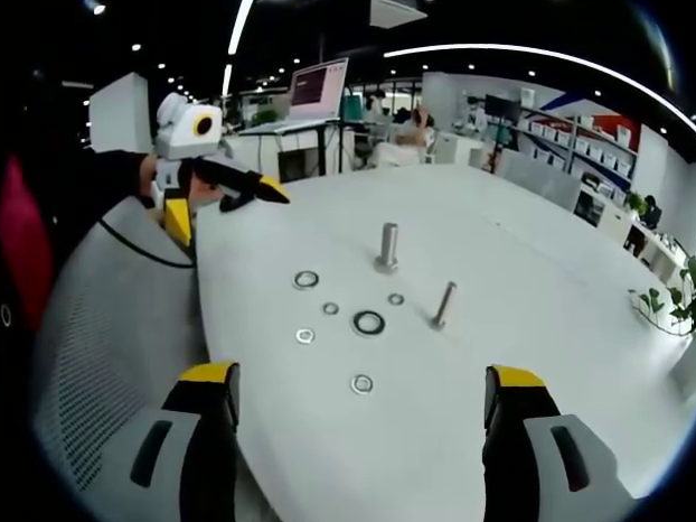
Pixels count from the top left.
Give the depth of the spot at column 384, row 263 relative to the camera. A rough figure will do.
0.31 m.
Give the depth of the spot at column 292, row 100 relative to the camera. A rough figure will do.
0.84 m.
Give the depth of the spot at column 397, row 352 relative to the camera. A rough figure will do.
0.22 m.
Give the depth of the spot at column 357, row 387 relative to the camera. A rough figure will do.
0.19 m.
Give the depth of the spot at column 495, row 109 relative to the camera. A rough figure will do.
2.68 m.
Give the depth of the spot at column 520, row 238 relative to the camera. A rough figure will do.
0.42 m.
